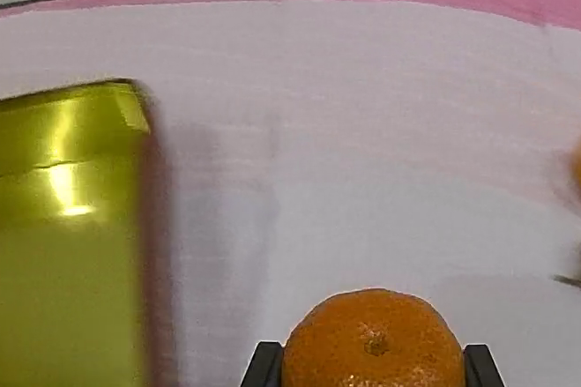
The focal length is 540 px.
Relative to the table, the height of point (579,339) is 0.0 inches.
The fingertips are 2.4 inches off the table.
